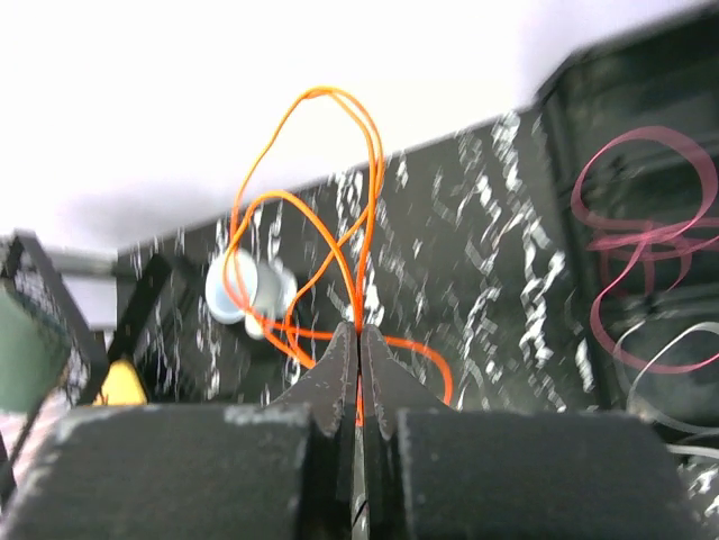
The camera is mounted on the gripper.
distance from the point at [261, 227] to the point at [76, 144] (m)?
Close to 0.260 meters.
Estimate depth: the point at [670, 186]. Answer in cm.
Roughly 37.4 centimeters.
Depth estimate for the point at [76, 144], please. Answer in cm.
The camera is 46.4 centimeters from the point at [76, 144].
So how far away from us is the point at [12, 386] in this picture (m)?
It's roughly 0.419 meters from the lens.
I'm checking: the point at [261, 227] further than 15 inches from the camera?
yes
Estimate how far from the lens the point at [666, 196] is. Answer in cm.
About 38.1 centimeters from the camera.
